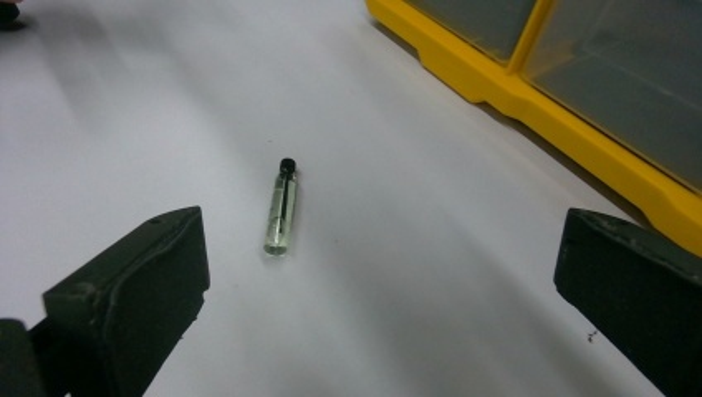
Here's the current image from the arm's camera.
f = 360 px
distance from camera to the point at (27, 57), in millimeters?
236 mm.
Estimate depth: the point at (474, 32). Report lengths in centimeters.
22.3 cm.
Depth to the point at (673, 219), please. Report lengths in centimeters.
16.1 cm.
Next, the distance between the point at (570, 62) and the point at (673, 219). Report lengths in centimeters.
8.8 cm.
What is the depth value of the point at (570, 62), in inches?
7.2 in.
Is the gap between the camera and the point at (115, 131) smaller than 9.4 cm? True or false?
False.
